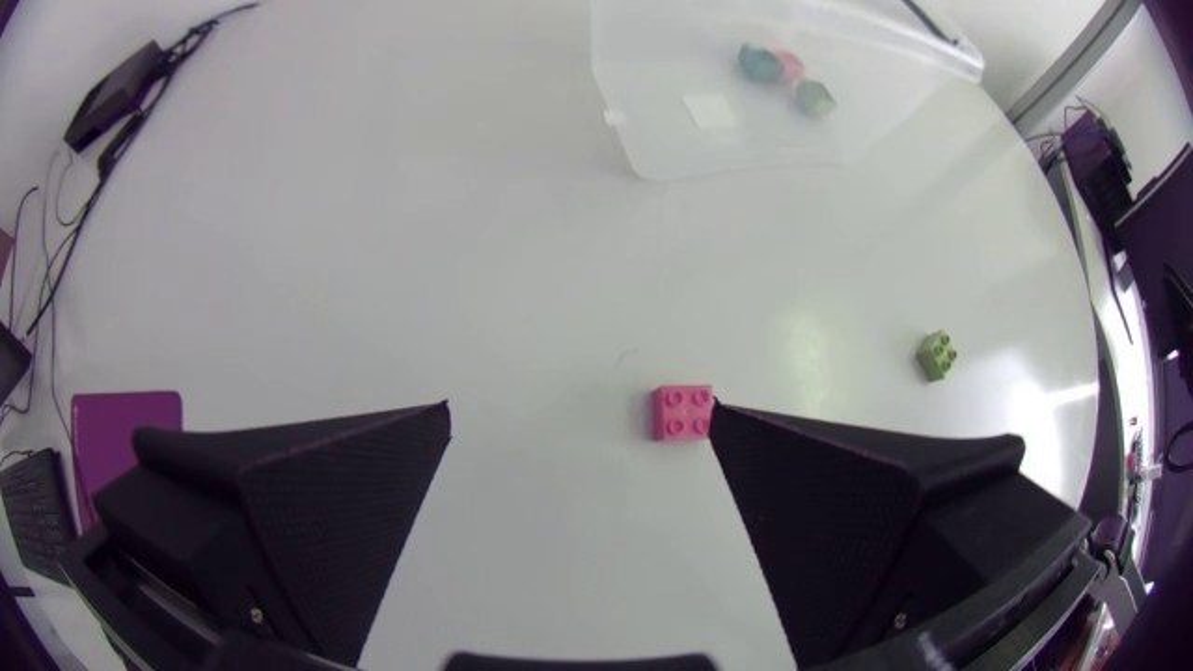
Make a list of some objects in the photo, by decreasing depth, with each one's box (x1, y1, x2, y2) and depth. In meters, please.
clear plastic container: [591, 0, 984, 181], 0.329 m
green toy brick: [917, 332, 958, 382], 0.256 m
light pink toy brick: [652, 386, 714, 442], 0.230 m
gray-green toy brick: [796, 80, 837, 117], 0.223 m
pink toy brick: [774, 50, 805, 82], 0.188 m

